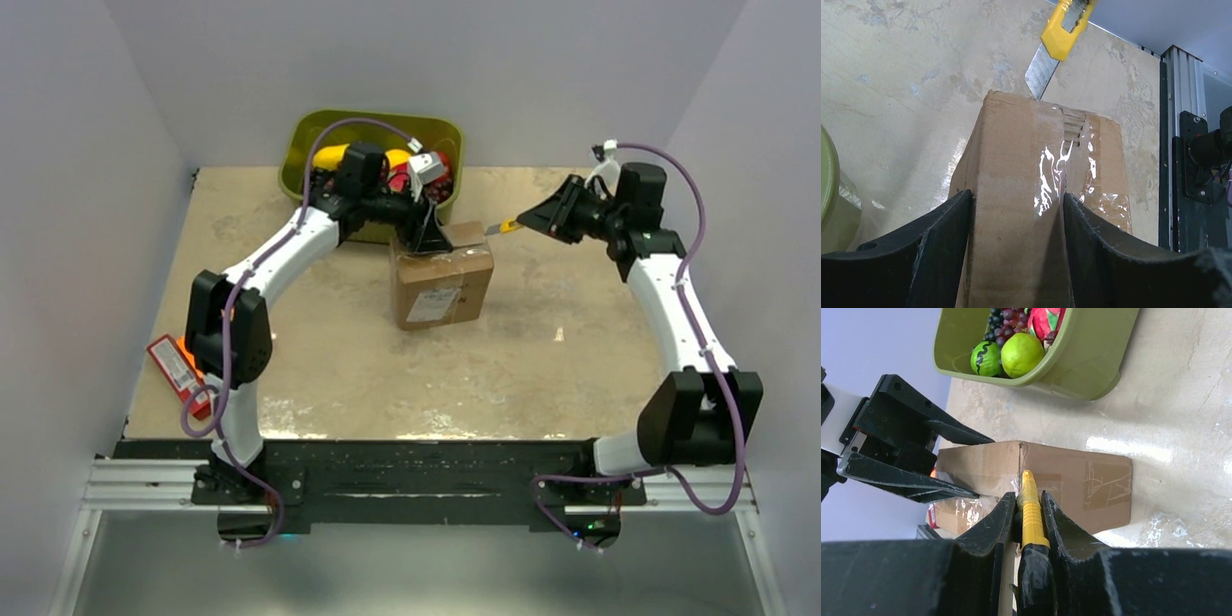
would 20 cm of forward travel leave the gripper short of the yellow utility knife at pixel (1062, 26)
No.
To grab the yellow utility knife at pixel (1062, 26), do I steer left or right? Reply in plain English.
Going by the photo, right.
